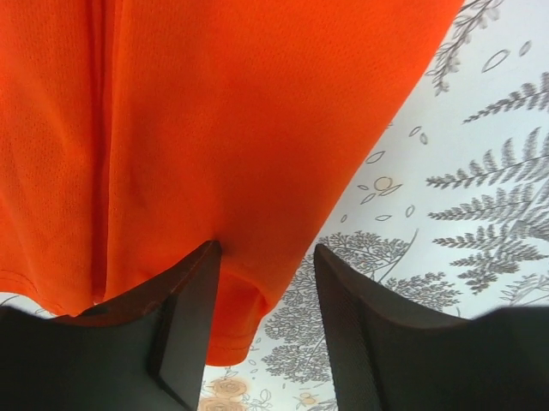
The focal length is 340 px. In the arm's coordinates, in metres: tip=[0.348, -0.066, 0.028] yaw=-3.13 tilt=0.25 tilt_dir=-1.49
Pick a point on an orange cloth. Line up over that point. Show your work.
Orange cloth: at (170, 126)
Going straight down, the gripper lands at: (264, 249)
Gap right in the image ≈ -0.033 m
Gap up in the image ≈ 0.054 m
Image right, in the arm's axes = (cos(yaw), sin(yaw)) = (cos(-3.13), sin(-3.13)) = (-1.000, -0.012)
Image up, in the arm's axes = (-sin(yaw), cos(yaw)) = (0.012, -1.000)
Move = gap right × image right + gap up × image up = -0.033 × (-1.000, -0.012) + 0.054 × (0.012, -1.000) = (0.034, -0.054) m
Target = tip + move = (0.348, -0.066) + (0.034, -0.054) = (0.382, -0.120) m
Distance to move = √(0.034² + (-0.054)²) = 0.064 m
Lined up before moving (within 0.02 m)? 0.064 ≥ 0.02, so no
